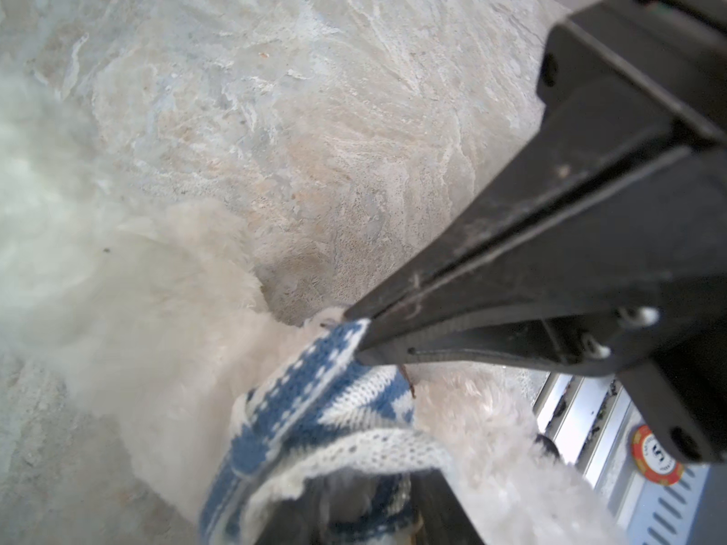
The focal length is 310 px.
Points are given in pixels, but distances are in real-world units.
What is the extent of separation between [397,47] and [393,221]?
21.5cm

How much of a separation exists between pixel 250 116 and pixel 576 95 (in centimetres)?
31.2

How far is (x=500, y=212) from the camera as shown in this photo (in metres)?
0.07

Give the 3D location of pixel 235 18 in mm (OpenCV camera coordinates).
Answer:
(-142, -264, 359)

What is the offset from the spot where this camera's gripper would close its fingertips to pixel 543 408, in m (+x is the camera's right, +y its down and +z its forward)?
(0.148, 0.049, 0.151)

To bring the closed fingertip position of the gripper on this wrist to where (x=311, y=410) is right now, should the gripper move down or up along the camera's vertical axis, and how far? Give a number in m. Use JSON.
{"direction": "up", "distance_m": 0.021}

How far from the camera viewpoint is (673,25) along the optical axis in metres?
0.07

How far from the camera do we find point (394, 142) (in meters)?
0.32

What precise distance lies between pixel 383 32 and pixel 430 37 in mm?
56

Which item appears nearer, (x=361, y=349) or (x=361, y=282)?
(x=361, y=349)

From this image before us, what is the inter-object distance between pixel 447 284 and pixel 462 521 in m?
0.05

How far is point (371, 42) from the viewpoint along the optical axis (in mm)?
366

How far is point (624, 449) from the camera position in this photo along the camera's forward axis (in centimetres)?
23.3

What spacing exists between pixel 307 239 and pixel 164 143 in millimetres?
162

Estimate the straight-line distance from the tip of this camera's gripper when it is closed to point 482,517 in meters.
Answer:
0.05

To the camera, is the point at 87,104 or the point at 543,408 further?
the point at 87,104

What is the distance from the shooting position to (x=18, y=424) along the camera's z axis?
208mm

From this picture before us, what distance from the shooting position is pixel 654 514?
218 mm

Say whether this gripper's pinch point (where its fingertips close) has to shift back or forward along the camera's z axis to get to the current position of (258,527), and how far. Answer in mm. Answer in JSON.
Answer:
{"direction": "back", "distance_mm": 24}

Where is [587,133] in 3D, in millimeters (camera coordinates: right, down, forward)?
(46, -26, 63)

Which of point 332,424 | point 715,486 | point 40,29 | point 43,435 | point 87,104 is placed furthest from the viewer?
point 40,29

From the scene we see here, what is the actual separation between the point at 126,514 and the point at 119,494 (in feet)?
0.04

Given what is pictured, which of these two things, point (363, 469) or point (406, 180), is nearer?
point (363, 469)

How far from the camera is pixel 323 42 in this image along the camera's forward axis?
359 mm

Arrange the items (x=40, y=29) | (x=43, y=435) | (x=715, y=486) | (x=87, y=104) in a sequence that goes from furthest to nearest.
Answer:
1. (x=40, y=29)
2. (x=87, y=104)
3. (x=715, y=486)
4. (x=43, y=435)

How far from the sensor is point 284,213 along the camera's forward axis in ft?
0.92

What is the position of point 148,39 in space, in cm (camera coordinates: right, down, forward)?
(-22.5, -22.8, 33.7)
